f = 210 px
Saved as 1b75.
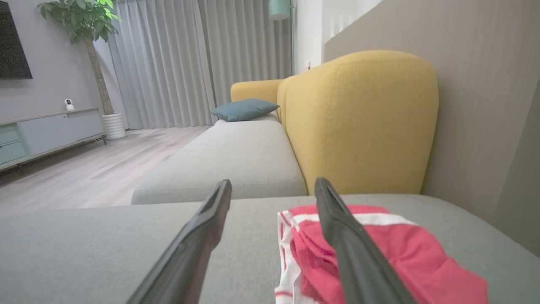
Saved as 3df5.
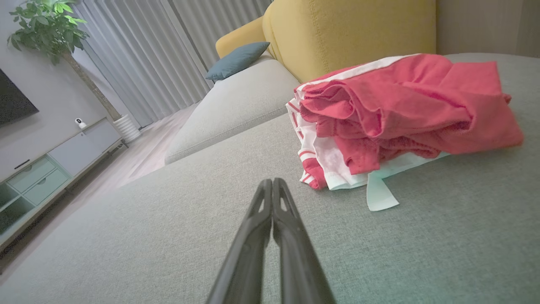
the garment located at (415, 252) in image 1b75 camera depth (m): 0.22
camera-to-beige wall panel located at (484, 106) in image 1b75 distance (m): 0.41
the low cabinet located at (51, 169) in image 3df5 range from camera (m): 1.88
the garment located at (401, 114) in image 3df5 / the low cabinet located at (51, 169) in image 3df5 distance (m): 2.77
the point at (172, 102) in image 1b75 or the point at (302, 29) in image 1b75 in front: point at (302, 29) in image 1b75
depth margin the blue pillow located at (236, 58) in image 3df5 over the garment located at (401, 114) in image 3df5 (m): 1.47
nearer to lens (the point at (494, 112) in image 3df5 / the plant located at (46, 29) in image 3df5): point at (494, 112) in image 3df5
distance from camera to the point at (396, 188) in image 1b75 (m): 0.57
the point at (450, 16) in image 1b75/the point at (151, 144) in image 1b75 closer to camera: point at (450, 16) in image 1b75
